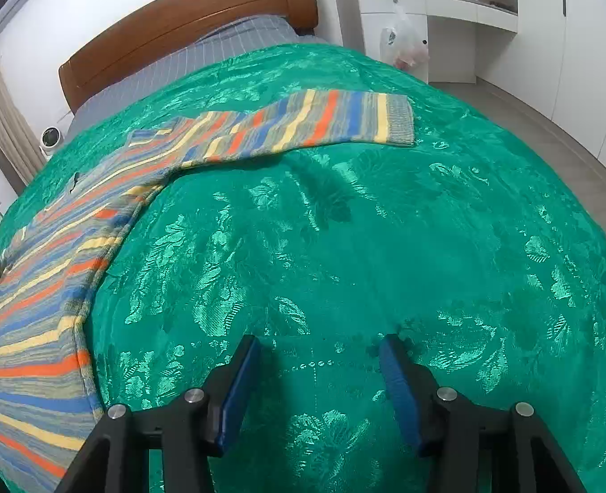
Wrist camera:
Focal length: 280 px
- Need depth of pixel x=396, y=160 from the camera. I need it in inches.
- Approx. 7.5 inches.
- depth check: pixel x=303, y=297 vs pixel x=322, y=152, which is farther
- Pixel x=322, y=152.
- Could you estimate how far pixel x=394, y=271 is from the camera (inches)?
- Approx. 5.4 inches.
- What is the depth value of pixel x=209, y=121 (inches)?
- Approx. 12.8 inches.
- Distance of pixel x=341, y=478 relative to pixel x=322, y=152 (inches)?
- Approx. 8.4 inches.
